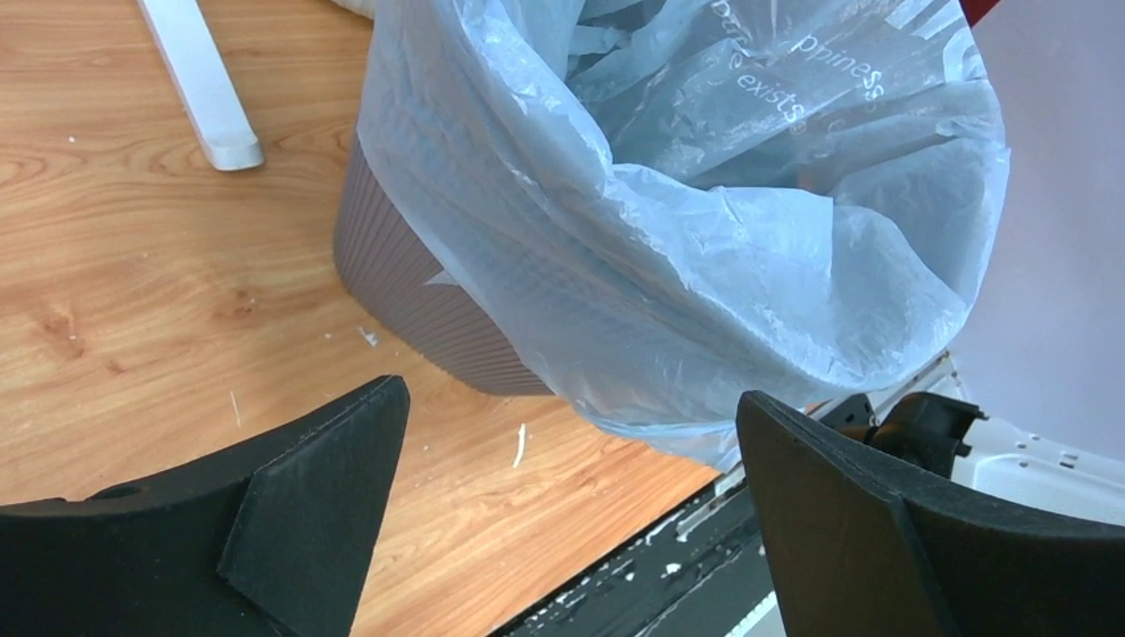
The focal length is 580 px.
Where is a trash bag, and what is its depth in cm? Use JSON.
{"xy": [795, 205], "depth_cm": 20.4}
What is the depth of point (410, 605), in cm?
38.2
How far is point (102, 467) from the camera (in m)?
0.316
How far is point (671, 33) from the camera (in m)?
0.271
